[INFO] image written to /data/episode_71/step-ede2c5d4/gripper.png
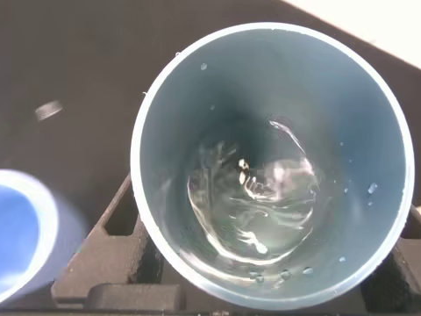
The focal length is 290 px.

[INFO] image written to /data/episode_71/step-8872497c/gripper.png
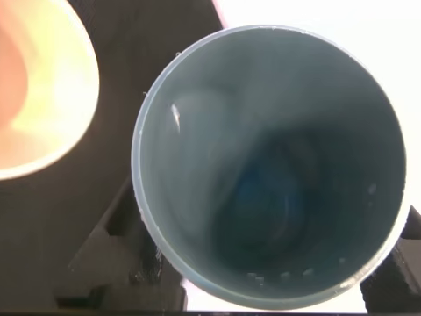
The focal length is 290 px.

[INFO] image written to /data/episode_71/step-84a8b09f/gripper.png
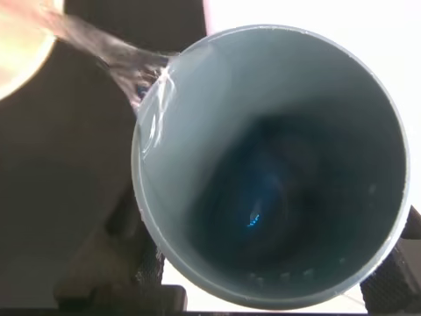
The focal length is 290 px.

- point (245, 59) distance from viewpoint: 3.3 in.
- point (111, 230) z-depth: 3.2 in.
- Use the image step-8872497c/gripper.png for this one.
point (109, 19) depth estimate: 10.1 in.
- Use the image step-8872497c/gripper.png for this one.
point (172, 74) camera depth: 2.9 in.
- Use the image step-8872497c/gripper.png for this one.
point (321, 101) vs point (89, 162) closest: Point (321, 101).
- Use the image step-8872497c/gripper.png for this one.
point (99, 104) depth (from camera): 10.2 in.
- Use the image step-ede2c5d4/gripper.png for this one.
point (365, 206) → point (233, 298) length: 2.0 in.
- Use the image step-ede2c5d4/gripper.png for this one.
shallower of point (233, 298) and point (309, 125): Point (233, 298).
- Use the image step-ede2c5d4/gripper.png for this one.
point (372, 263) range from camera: 2.4 in.
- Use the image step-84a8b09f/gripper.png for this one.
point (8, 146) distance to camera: 8.5 in.
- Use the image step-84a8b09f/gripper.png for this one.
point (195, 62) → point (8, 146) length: 7.8 in.
